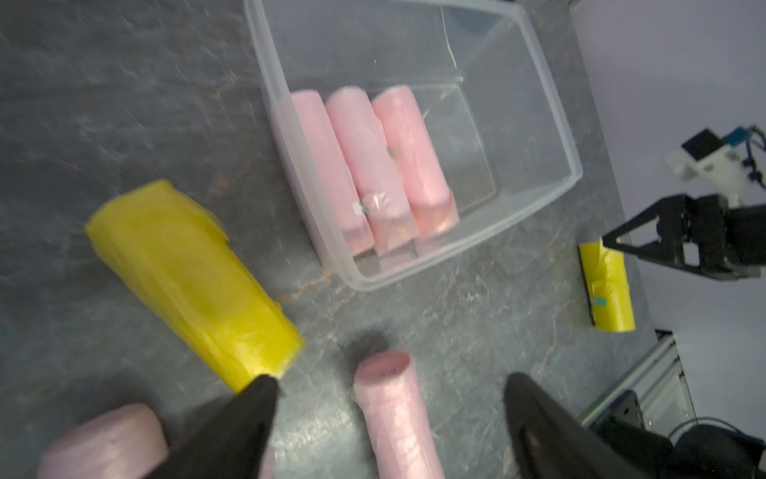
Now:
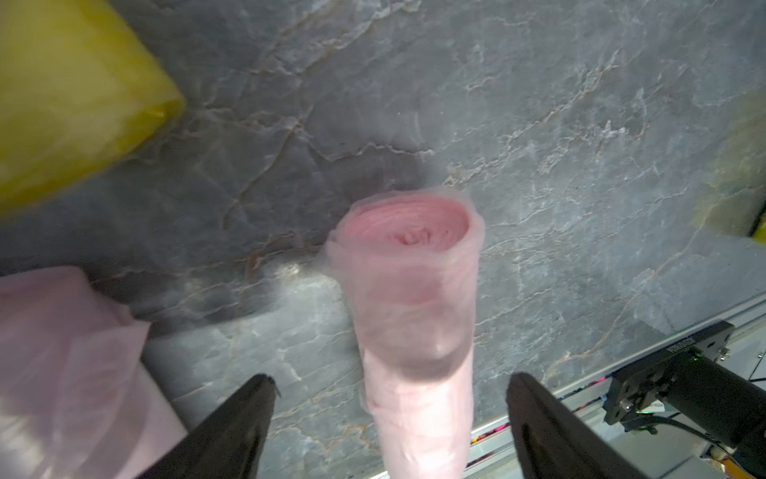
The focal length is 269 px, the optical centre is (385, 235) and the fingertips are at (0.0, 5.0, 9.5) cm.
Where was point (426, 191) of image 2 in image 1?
[390, 349]
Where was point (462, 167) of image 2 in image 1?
[405, 333]
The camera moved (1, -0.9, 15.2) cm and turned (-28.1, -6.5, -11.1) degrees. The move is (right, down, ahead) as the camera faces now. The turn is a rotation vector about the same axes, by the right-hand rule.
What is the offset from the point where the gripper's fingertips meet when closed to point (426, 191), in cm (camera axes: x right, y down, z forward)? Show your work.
Same point in image 1: (390, 349)
Lens distortion: small, but non-square pixels can throw off triangulation
Depth by eye ~ 12.5 cm
Right of the camera = (x - centre x) * depth / focal length = (426 - 385) * 12.5 / 269 = 1.9 cm
Down from the camera = (y - centre y) * depth / focal length = (191 - 235) * 12.5 / 269 = -2.0 cm
Offset = (right, down, depth) - fingertips = (1.9, -2.0, 12.5) - (0.0, 5.0, 9.5) = (1.9, -7.0, 3.0) cm
Would the fingertips close on that exact spot? no
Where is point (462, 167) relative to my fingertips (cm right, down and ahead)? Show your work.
Same point in image 1: (405, 333)
Lens distortion: small, but non-square pixels can throw off triangulation
Depth by eye ~ 12.8 cm
Right of the camera ~ 3.7 cm
Down from the camera ~ -3.0 cm
Offset = (right, down, depth) - fingertips = (3.7, -3.0, 12.8) - (0.0, 5.0, 9.5) = (3.7, -8.0, 3.3) cm
Would the fingertips close on that exact spot? no
